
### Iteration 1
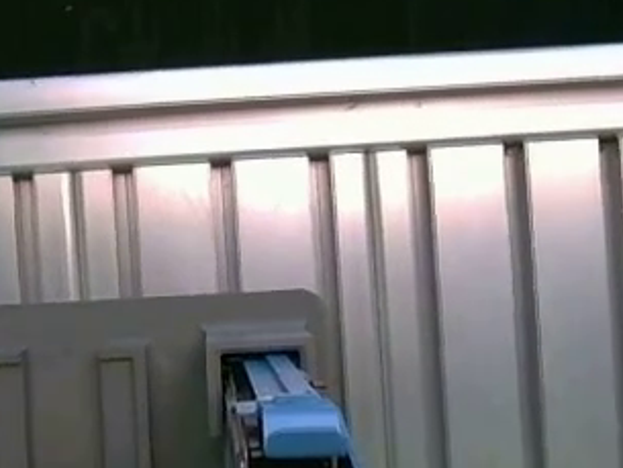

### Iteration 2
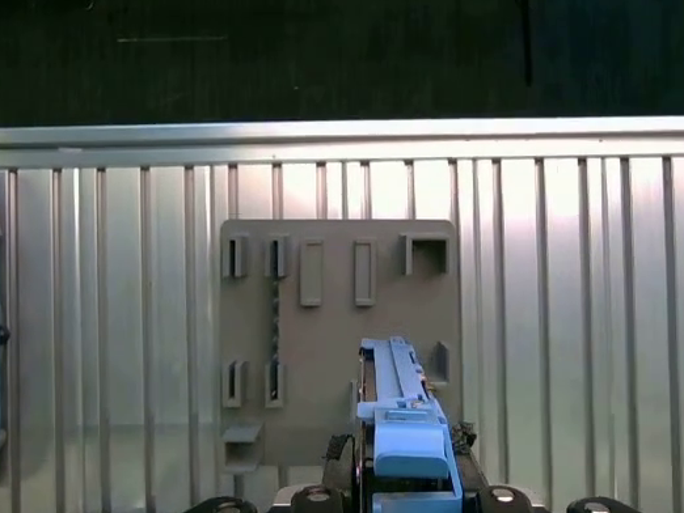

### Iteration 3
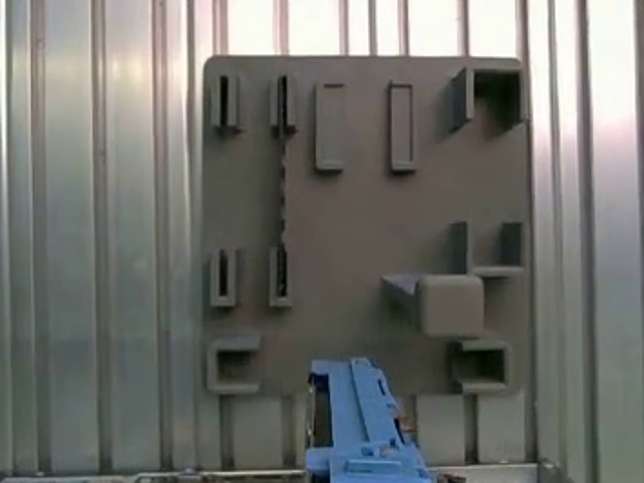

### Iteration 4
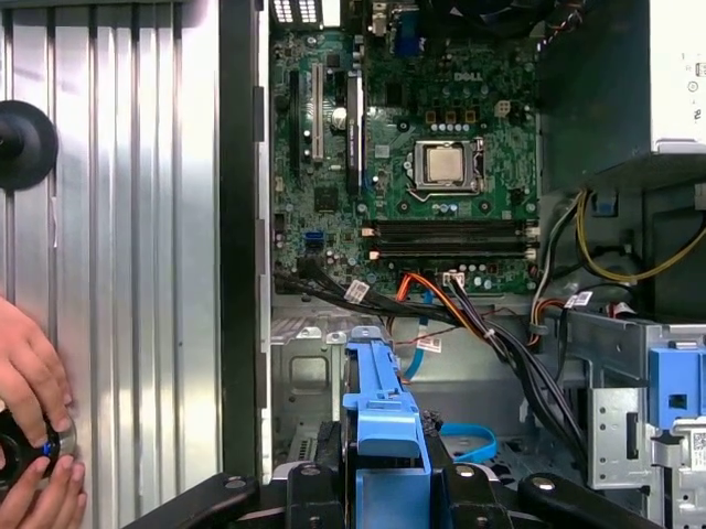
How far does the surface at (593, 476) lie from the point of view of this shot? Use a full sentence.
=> Looking through the camera, the surface at (593, 476) is about 0.259 m away.
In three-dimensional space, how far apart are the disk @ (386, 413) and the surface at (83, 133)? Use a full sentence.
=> The real-world distance between the disk @ (386, 413) and the surface at (83, 133) is approximately 0.422 m.
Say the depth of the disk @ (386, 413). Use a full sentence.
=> The camera is separated from the disk @ (386, 413) by 0.135 m.
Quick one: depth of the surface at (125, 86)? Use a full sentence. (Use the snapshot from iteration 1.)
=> In camera coordinates, the surface at (125, 86) has a depth of 0.320 m.
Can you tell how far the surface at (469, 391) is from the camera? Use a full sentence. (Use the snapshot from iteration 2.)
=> The picture puts the surface at (469, 391) at a depth of 0.466 m.
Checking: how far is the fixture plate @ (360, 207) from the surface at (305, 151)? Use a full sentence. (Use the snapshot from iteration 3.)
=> Measured in 3D, the distance from the fixture plate @ (360, 207) to the surface at (305, 151) is 0.050 m.
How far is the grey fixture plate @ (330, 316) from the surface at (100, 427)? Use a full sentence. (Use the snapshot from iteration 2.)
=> The straight-line distance between the grey fixture plate @ (330, 316) and the surface at (100, 427) is 0.229 m.
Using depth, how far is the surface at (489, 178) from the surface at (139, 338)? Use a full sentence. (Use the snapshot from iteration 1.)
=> distance from the surface at (489, 178) to the surface at (139, 338) is roughly 0.154 m
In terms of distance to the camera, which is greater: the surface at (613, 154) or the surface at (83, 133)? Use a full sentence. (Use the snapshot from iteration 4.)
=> When the surface at (613, 154) and the surface at (83, 133) are compared by camera distance, the farther is the surface at (83, 133).
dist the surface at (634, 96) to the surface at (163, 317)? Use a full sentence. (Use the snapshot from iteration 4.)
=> Going straight from the surface at (634, 96) to the surface at (163, 317) covers 0.417 m.
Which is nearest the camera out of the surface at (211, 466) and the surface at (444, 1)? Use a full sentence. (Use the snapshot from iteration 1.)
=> For the surface at (211, 466) versus the surface at (444, 1), closer to the camera is the surface at (211, 466).
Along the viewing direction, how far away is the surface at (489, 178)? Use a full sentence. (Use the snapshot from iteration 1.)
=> The surface at (489, 178) lies at roughly 0.338 m from the camera.
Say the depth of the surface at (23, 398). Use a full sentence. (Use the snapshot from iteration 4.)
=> The distance between the camera and the surface at (23, 398) comes out to 0.364 m.
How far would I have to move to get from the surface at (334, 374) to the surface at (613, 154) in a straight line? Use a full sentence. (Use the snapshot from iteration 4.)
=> The distance from the surface at (334, 374) to the surface at (613, 154) is 0.292 m.
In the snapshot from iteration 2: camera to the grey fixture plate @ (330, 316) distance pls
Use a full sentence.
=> The grey fixture plate @ (330, 316) appears at a camera distance of 0.457 m.
